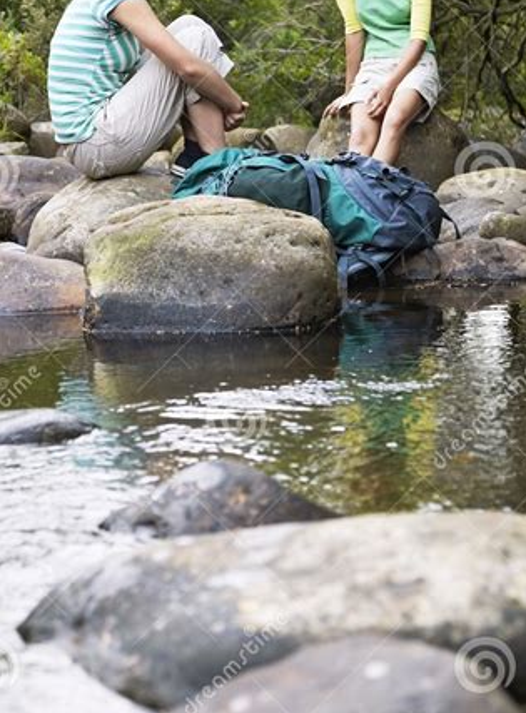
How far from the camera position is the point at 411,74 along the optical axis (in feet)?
27.9

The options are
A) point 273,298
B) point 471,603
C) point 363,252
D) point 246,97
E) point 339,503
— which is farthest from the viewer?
point 246,97

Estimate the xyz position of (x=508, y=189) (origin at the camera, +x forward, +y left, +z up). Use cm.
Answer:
(956, -156, 106)

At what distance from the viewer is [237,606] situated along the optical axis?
2.55 meters

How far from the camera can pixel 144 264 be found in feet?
20.2

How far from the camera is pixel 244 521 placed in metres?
3.10

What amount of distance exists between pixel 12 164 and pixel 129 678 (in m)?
8.95

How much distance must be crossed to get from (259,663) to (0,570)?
0.74 m

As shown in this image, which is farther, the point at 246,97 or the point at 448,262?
the point at 246,97

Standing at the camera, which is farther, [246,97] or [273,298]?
[246,97]

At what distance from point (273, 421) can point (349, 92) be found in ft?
16.3

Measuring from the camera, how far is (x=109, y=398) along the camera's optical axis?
185 inches

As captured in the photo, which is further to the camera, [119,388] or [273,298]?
[273,298]

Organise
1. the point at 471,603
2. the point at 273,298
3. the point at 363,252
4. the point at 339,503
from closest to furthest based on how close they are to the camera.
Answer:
1. the point at 471,603
2. the point at 339,503
3. the point at 273,298
4. the point at 363,252

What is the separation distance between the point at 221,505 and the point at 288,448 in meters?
0.76

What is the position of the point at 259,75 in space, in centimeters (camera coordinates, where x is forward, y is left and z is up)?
(1461, 3, 274)

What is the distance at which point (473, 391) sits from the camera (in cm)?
462

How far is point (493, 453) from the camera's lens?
378 centimetres

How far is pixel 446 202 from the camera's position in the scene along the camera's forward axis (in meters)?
9.44

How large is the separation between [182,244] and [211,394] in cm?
155

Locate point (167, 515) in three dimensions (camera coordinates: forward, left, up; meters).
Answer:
(3.15, 0.20, -0.33)

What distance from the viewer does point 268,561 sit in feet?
8.72

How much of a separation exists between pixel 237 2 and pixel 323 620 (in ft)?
59.3
